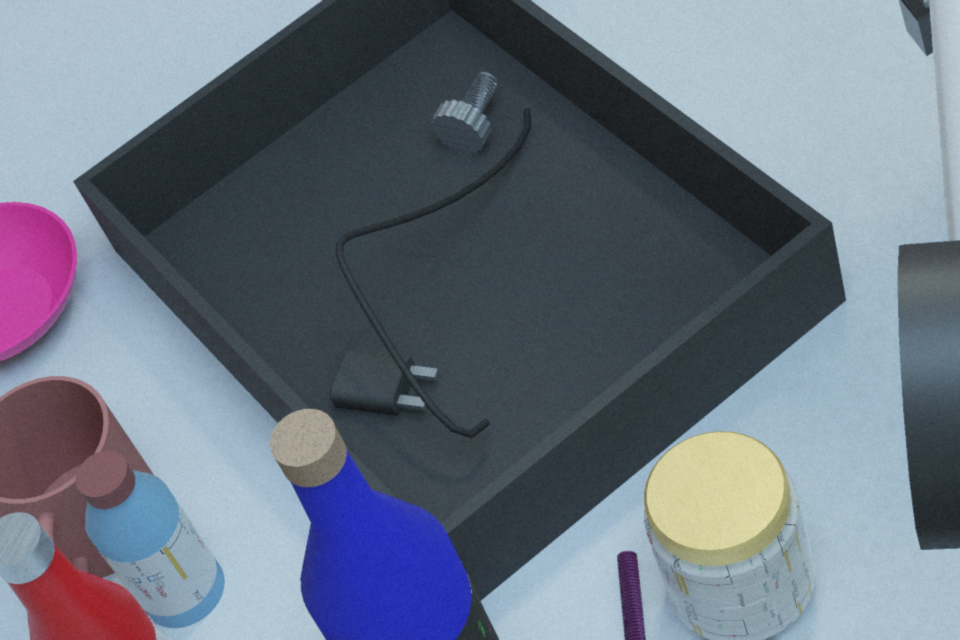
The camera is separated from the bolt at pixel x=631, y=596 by 1.2 metres.
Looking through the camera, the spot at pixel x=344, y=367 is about 1.3 metres away.
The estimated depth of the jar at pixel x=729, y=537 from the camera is 1.1 metres.
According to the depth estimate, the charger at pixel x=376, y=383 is 1.3 metres from the camera.
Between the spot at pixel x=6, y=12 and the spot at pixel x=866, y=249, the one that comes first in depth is the spot at pixel x=866, y=249.
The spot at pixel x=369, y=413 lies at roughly 1.3 metres from the camera.
